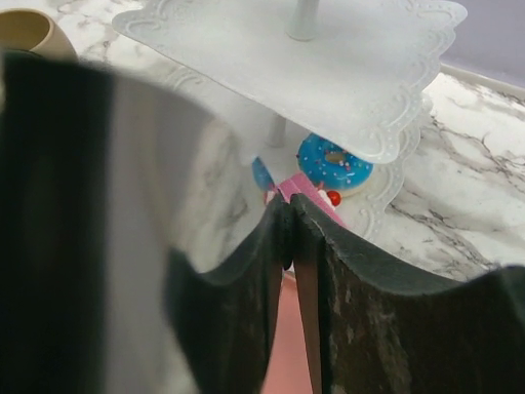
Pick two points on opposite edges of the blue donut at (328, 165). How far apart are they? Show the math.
Physical size ≈ 6.1 cm
Edge pixels: (299, 150), (361, 184)
Apparent size = sqrt((361 - 299)^2 + (184 - 150)^2) = 71 px
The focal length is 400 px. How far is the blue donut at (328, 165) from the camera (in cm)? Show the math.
Depth = focal length * physical size / apparent size = 400 * 6.1 / 71 = 34.4 cm
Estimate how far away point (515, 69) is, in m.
0.459
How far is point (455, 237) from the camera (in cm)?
34.0
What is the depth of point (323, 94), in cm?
25.2
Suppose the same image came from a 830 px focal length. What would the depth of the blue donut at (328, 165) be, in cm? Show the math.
Depth = focal length * physical size / apparent size = 830 * 6.1 / 71 = 71.3 cm
